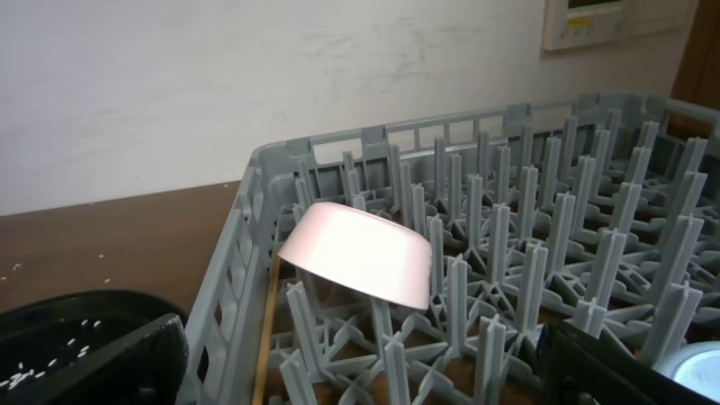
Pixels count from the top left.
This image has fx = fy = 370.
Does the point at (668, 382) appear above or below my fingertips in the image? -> below
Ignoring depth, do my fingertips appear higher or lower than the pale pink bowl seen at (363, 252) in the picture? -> lower
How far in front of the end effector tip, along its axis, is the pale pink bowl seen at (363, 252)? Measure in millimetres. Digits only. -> 128
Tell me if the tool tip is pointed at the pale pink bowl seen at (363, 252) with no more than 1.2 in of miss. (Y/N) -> N
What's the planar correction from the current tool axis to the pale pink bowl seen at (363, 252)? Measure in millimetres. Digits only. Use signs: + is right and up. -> 4, -56
